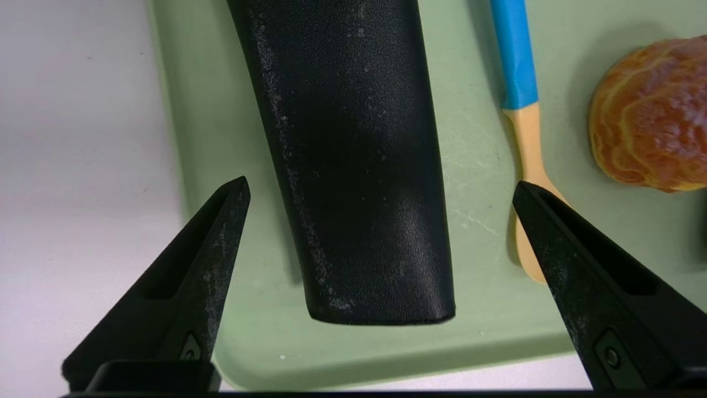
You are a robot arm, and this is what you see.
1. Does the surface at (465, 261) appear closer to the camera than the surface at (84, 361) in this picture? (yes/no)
no
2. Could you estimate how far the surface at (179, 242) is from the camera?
0.088 m
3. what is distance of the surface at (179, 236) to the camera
0.091 m
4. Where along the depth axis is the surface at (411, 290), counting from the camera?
0.159 m
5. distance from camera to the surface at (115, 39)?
0.153 m
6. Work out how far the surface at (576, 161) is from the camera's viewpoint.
0.198 m
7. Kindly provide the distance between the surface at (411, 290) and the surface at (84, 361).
0.123 m
